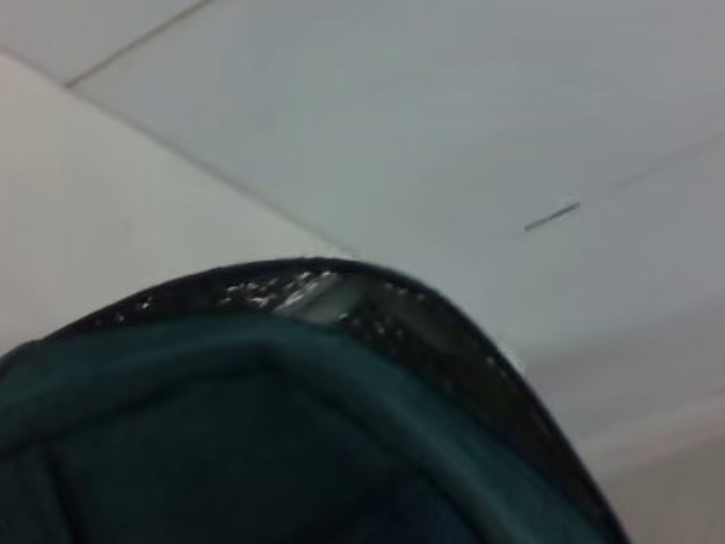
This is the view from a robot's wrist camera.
How far is the point at (722, 294) from me, looking through this camera?
39.2 inches

Now determine: the point at (477, 76) or the point at (59, 164), which is farther from the camera?
the point at (477, 76)

Is the separation between the point at (622, 503) and the camera under 100 inches? Yes or no?
yes

the camera and the point at (684, 14) less than 10 inches apart? Yes or no?
no

